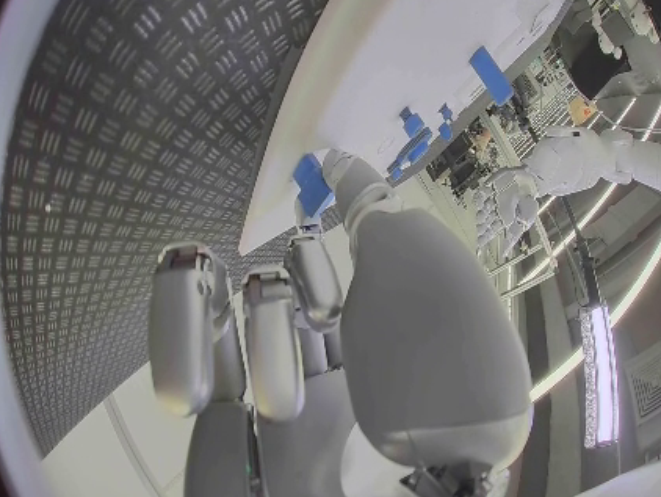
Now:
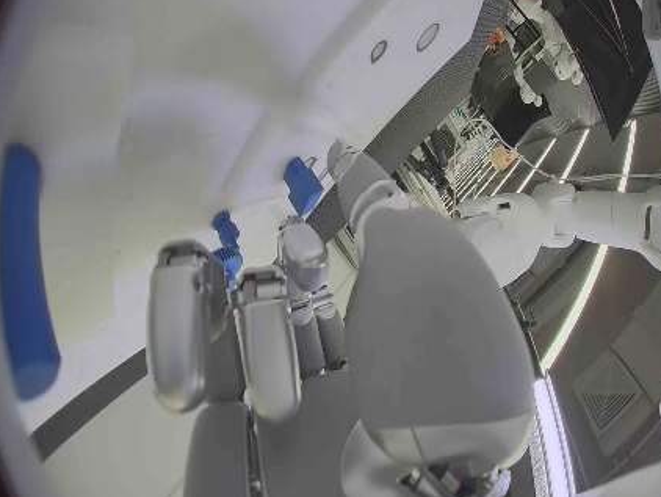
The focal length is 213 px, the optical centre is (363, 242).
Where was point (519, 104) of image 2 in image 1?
[597, 53]
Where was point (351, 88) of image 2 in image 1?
[503, 52]
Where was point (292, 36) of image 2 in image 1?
[501, 35]
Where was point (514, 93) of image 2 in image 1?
[592, 40]
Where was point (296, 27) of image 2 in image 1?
[504, 32]
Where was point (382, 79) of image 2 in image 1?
[513, 47]
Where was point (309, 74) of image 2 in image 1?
[497, 46]
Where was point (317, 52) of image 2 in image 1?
[503, 39]
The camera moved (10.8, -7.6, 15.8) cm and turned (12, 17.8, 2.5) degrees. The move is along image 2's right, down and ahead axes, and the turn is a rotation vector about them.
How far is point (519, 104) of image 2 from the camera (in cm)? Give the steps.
In image 1: (597, 53)
Lens distortion: too large to triangulate
Estimated depth ≈ 252.3 cm
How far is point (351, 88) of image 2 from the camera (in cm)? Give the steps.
In image 1: (503, 52)
Lens distortion: too large to triangulate
Estimated depth ≈ 12.5 cm
